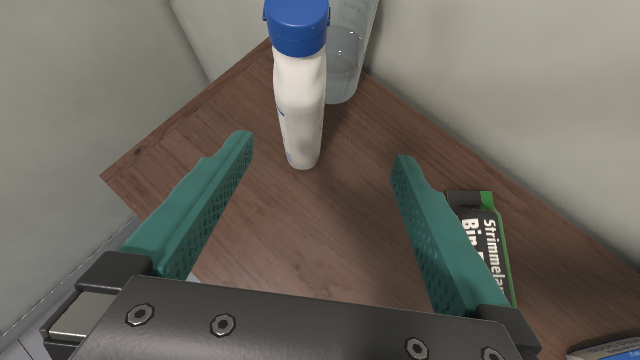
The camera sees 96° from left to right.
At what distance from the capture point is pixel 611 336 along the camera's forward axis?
1.034 feet

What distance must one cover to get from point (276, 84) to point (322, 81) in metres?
0.036

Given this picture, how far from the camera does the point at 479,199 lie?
334mm

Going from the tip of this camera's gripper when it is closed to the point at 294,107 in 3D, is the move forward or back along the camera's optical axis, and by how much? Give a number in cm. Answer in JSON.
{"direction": "forward", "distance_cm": 5.9}

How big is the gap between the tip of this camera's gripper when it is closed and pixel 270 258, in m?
0.200

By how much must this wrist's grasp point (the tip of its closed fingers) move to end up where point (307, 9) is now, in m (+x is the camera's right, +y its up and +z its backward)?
(-0.010, 0.091, -0.010)

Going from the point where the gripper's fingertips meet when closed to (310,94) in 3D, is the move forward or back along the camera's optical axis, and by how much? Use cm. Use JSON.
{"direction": "forward", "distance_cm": 5.4}

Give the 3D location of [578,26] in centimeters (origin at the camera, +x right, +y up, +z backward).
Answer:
(19.6, 11.6, -22.0)

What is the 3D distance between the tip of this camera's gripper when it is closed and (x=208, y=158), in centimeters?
6.5

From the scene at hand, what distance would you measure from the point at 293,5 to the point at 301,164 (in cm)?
18.5

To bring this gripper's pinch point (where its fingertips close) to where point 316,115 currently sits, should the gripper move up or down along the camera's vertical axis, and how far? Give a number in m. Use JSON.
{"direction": "up", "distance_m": 0.041}

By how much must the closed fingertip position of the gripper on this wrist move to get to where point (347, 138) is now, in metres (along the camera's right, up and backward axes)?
(0.034, 0.040, -0.211)

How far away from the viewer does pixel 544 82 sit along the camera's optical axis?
26.7cm

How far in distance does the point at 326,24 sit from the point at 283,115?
0.263ft

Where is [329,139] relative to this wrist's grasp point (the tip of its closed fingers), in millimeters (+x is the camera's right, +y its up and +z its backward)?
(10, 39, -210)

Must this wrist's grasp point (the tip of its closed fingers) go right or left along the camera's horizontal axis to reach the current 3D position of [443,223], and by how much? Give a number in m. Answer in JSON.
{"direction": "right", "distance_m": 0.045}

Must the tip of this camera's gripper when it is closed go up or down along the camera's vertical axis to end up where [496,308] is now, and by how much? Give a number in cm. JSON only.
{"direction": "down", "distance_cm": 4.8}

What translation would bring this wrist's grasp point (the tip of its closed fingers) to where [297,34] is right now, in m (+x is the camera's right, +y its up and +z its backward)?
(-0.016, 0.076, -0.012)

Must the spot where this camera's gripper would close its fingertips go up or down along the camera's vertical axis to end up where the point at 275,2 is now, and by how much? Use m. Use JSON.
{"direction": "up", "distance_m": 0.095}

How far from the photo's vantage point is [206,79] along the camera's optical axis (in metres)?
1.077
